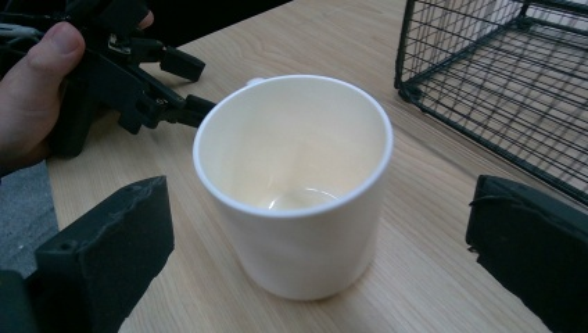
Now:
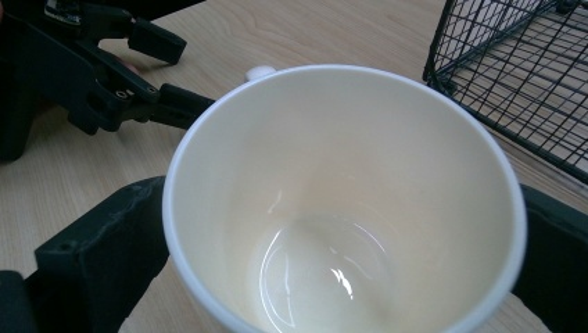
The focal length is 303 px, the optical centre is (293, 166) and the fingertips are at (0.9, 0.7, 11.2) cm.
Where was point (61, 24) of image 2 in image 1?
[119, 54]
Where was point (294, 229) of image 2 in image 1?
[285, 199]
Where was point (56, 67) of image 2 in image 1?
[116, 82]
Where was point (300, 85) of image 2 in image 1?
[278, 88]
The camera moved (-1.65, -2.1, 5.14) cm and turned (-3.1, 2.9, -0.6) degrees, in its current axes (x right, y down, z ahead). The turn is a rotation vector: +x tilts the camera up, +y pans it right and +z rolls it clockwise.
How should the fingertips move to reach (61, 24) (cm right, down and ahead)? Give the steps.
Match in image 1: (119, 54)
Lens distortion: small
With the camera's turn undone = (119, 54) rotated by (3.1, -2.9, 0.6) degrees = (95, 29)
Parallax in x = 95 - 61 = 34 px
Pixels from centre = 95 - 293 = -198 px
Depth = (focal length * move right - pixels from centre * move ahead) / parallax = (303 * (-1.65) - (-198) * 5.14) / 34 = (-499.95 - (-1017.72)) / 34 = 517.77 / 34 = 15.2 cm
Right of the camera: about -11.7 cm
Down from the camera: about -7.3 cm
From the fingertips = (right, down, depth) - fingertips = (-11.7, -7.3, 15.2) - (0.9, 0.7, 11.2) = (-12.6, -8.0, 4.0) cm
Between the fingers? no
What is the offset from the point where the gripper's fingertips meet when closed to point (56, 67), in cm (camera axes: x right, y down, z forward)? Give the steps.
Match in image 1: (116, 82)
Lens distortion: small
With the camera's turn undone = (116, 82) rotated by (3.1, -2.9, 0.6) degrees = (92, 59)
Parallax in x = 92 - 56 = 36 px
Pixels from centre = 92 - 293 = -201 px
Depth = (focal length * move right - pixels from centre * move ahead) / parallax = (303 * (-1.65) - (-201) * 5.14) / 36 = (-499.95 - (-1033.14)) / 36 = 533.19 / 36 = 14.8 cm
Right of the camera: about -11.8 cm
Down from the camera: about -4.9 cm
From the fingertips = (right, down, depth) - fingertips = (-11.8, -4.9, 14.8) - (0.9, 0.7, 11.2) = (-12.7, -5.6, 3.6) cm
Between the fingers? no
